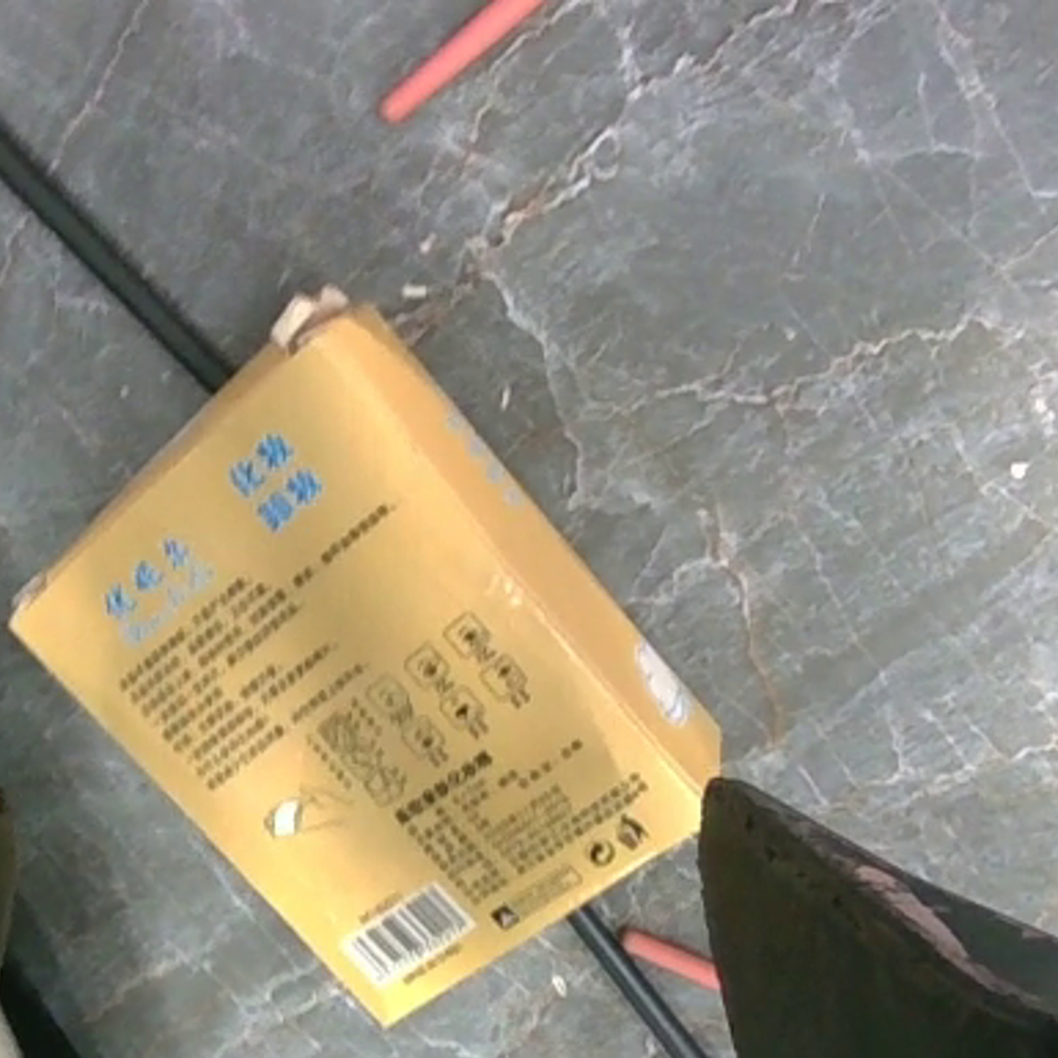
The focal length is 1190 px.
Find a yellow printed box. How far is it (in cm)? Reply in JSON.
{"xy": [366, 685], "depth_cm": 16.7}
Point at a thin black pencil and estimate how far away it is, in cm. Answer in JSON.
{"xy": [61, 207], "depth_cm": 19.3}
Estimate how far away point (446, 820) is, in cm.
17.3
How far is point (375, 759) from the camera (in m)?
0.171
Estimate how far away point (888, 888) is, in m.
0.103
